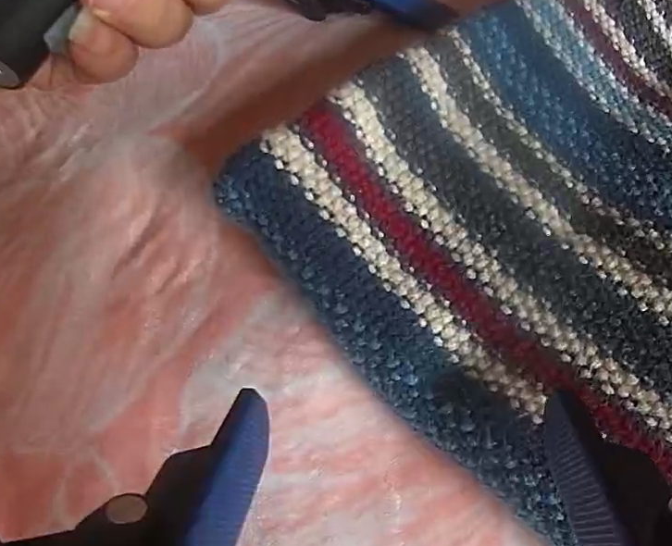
The camera is separated from the spot at pixel column 630, row 122 by 172 millimetres.
The spot at pixel column 141, row 386 sits 175 millimetres from the camera.
From where the picture was taken, the spot at pixel column 178, row 216 is about 203 millimetres away.
From the lens, the spot at pixel column 69, row 374 is about 180 millimetres away.
Measured from the camera, the spot at pixel column 175, row 134 is 222 millimetres away.
